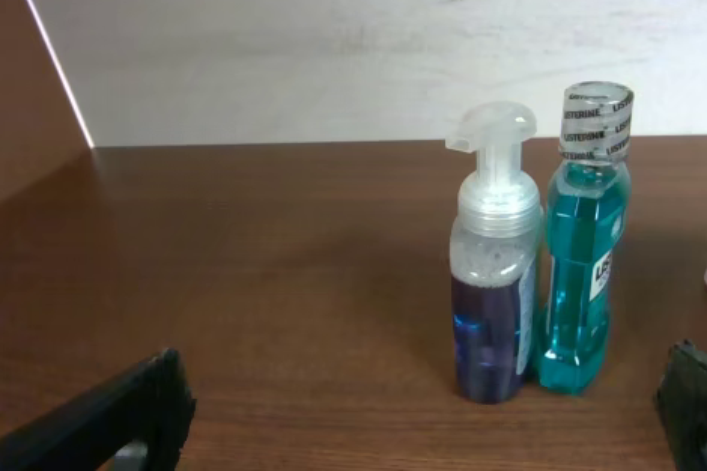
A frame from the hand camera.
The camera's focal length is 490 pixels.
[request] Sorting detections by x ascending, would the mouthwash bottle at (585, 261) come after or before an object sitting exactly at the image centre? Format: JSON
[reply] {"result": "after"}
[request] Would a rule saying the gripper must be to the left of the mouthwash bottle at (585, 261), in the camera's view, be satisfied? Format: JSON
[reply] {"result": "yes"}
